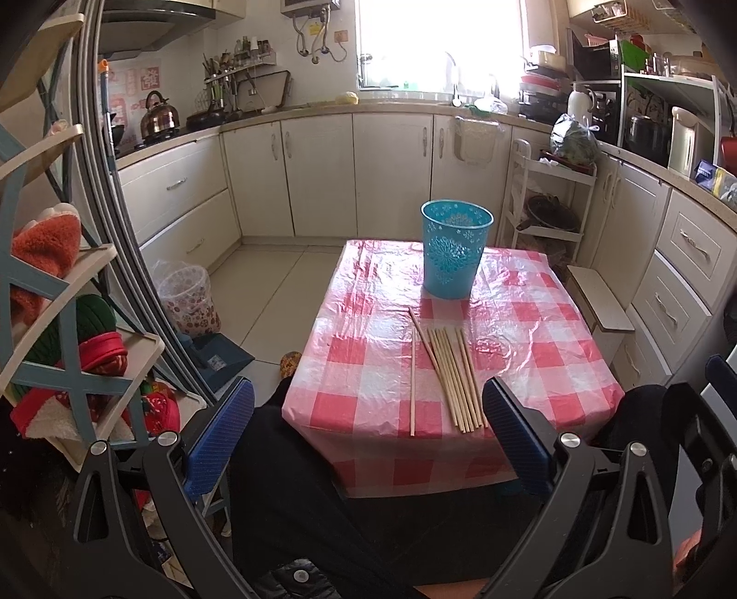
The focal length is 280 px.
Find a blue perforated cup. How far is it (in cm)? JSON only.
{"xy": [456, 227], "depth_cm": 42.3}
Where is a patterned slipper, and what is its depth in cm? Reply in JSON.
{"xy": [288, 362], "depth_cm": 87.9}
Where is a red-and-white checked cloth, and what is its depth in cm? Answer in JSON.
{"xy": [346, 402], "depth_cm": 35.4}
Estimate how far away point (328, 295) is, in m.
0.535
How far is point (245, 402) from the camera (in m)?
0.104
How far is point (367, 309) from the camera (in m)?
0.509
